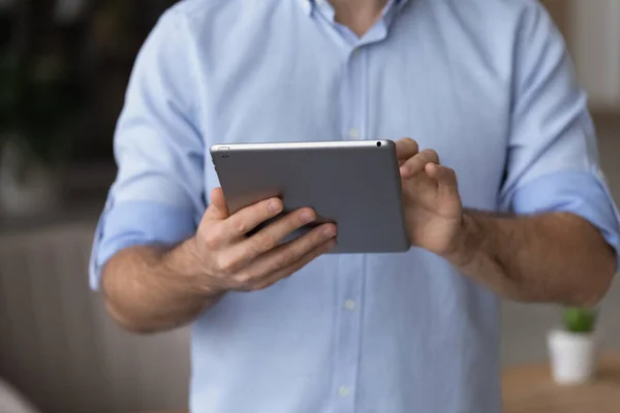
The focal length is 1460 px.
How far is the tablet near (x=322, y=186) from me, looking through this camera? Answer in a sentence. The tablet near (x=322, y=186) lies at roughly 169.3 cm from the camera.
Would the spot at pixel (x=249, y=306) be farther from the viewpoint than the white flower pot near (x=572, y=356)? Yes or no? no
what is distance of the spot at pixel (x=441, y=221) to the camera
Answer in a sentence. From the lens, the spot at pixel (x=441, y=221) is about 176.0 cm away.
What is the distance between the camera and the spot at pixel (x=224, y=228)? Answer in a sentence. The spot at pixel (x=224, y=228) has a depth from the camera of 170.2 cm.
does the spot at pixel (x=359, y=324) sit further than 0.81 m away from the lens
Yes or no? yes
